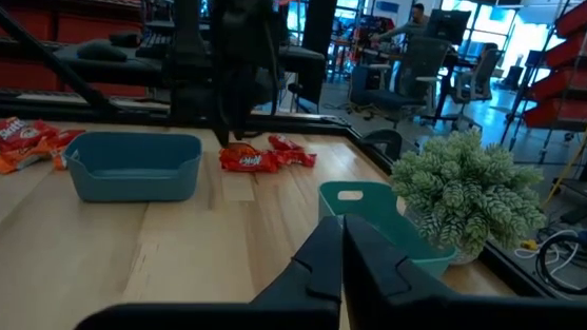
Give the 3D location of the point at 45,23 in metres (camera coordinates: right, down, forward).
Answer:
(-1.650, -0.939, 2.312)

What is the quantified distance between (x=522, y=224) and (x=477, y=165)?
6.7 centimetres

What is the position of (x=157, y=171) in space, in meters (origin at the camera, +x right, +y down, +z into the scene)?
(-0.197, 0.010, 0.500)

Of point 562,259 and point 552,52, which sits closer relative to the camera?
point 562,259

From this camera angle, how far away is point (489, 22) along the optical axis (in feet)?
13.412

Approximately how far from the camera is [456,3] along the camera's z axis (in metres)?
4.165

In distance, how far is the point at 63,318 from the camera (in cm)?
25.9

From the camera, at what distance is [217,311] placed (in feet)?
0.115

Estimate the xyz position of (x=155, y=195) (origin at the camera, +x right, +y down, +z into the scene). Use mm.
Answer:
(-170, 38, 423)

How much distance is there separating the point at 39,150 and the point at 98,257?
0.259 m

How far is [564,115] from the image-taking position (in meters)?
3.411

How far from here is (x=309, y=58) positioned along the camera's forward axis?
1.108m

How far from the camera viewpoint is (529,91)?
3596 mm

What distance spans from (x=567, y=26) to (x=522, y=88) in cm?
69.8

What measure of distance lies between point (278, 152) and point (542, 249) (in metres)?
1.979

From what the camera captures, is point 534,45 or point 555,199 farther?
point 534,45

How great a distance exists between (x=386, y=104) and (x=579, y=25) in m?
1.899

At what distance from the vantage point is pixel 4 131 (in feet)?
1.709

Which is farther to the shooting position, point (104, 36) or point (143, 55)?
point (104, 36)

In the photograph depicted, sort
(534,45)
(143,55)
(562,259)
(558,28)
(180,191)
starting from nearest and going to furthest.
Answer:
(180,191) → (143,55) → (562,259) → (558,28) → (534,45)

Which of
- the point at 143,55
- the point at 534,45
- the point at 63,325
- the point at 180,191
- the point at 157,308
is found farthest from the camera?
the point at 534,45

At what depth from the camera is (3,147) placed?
1.624ft

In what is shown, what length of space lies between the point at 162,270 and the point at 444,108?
15.080 feet
